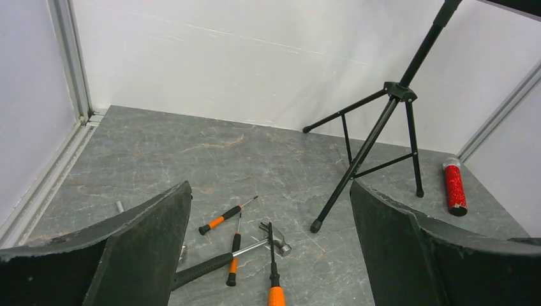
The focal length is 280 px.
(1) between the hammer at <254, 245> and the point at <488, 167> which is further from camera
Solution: the point at <488, 167>
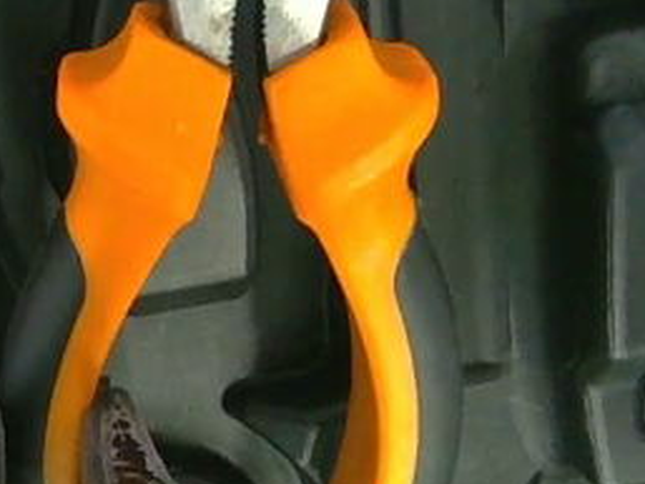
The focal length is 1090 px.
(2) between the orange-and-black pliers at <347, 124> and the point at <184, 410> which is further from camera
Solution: the point at <184, 410>
